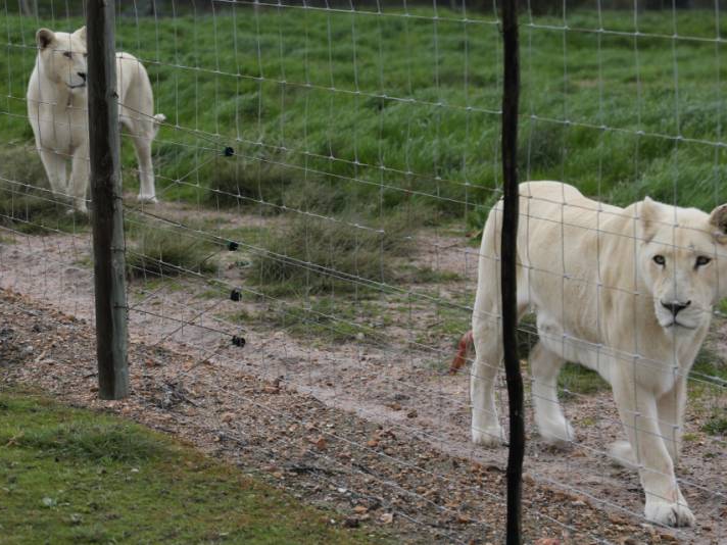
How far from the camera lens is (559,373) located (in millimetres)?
6458

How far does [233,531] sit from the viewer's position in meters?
4.61

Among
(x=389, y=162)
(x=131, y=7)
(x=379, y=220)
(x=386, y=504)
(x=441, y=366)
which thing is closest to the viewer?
(x=386, y=504)

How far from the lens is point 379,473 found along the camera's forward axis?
540 centimetres

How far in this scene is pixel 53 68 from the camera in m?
10.8

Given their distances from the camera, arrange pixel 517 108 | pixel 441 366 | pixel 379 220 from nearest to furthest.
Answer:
pixel 517 108, pixel 441 366, pixel 379 220

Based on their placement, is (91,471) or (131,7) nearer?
(91,471)

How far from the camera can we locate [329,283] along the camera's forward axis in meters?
8.57

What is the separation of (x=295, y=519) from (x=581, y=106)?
896cm

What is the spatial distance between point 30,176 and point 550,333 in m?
6.84

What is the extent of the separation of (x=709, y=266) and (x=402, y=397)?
2.12 meters

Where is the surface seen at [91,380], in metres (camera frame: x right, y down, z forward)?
(-1.36, 0.54, 6.39)

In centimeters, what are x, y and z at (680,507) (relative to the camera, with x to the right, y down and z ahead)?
(126, 94, 511)

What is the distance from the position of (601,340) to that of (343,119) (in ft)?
26.2

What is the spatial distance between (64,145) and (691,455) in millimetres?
6717

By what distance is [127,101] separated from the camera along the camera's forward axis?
11669 millimetres

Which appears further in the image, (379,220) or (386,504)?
(379,220)

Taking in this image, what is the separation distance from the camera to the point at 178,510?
15.7ft

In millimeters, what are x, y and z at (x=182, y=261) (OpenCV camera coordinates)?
(-1285, -76, 9080)

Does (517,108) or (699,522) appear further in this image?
(699,522)

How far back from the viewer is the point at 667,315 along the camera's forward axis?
16.3 ft

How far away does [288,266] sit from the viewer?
8.72 metres

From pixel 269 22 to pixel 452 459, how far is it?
16.1 metres
